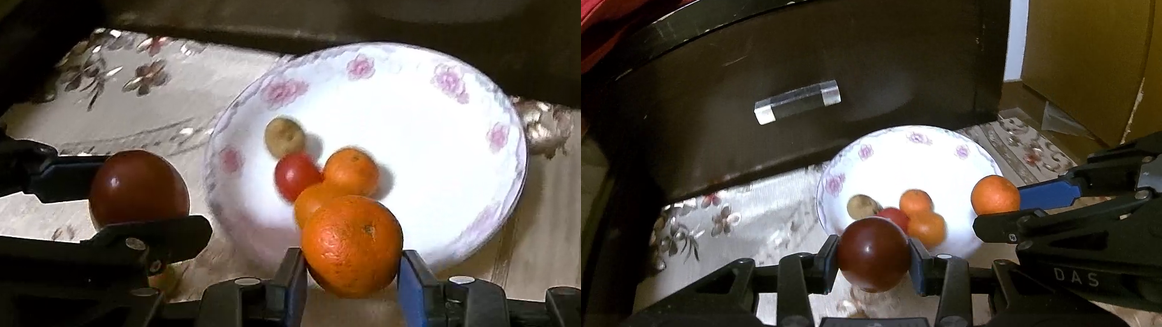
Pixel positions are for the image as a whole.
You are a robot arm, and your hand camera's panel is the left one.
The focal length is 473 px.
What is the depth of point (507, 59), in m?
0.312
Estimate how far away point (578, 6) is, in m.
0.264
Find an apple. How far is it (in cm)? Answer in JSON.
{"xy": [136, 186], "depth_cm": 16.1}
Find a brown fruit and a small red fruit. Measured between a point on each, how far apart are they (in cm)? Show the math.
Brown fruit: at (283, 137), depth ≈ 27.4 cm
Small red fruit: at (295, 176), depth ≈ 25.0 cm
Offset across the image ≈ 2.4 cm
Depth offset = 27.4 - 25.0 = 2.4 cm
Distance = sqrt(offset across the image^2 + depth offset^2) = sqrt(2.4^2 + 2.4^2) = 3.4 cm
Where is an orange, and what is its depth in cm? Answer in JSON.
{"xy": [351, 245], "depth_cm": 12.9}
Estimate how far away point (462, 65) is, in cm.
29.5
